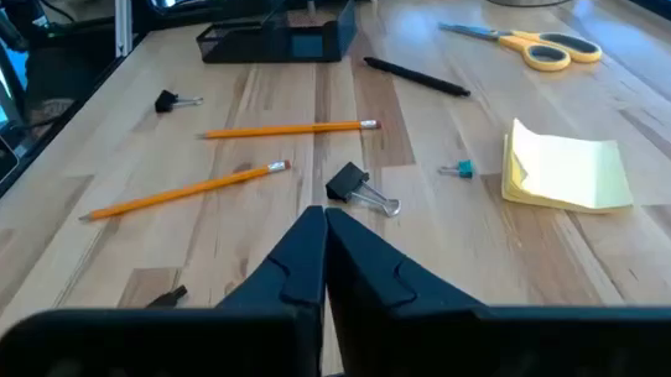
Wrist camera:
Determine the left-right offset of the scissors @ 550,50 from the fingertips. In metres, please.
My estimate is 0.271 m right.
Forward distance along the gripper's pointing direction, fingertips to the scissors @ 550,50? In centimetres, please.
Approx. 35.1 cm.
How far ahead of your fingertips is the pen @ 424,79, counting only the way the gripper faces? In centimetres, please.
Roughly 33.9 cm ahead of the tips.
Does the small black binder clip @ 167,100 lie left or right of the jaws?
Left, judging by the image.
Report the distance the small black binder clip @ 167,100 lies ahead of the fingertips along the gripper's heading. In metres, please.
0.384 m more.
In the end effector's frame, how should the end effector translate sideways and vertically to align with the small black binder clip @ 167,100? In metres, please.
It's 0.161 m left and 0.053 m down in the gripper's frame.
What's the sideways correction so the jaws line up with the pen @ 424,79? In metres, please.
I'd say 0.133 m right.
